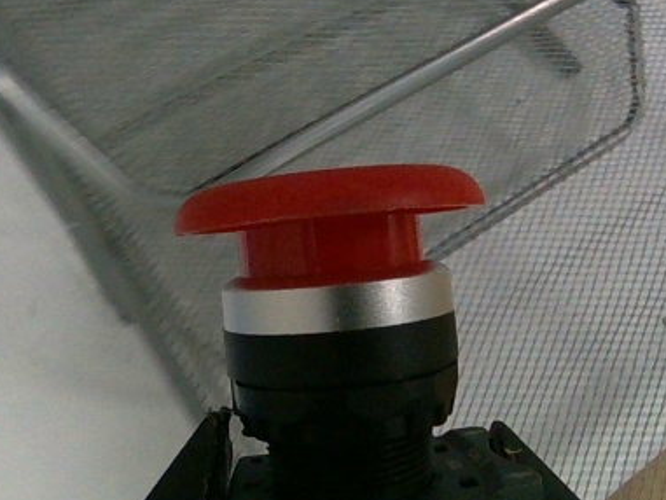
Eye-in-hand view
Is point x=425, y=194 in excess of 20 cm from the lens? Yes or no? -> No
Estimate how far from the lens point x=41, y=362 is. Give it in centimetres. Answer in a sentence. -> I'd say 30.3 cm.
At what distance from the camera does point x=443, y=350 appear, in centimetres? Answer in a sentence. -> It's about 8.4 cm away.
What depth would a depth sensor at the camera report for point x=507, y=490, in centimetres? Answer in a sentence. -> The depth is 8.3 cm.
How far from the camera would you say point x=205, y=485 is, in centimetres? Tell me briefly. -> About 8.0 cm from the camera.
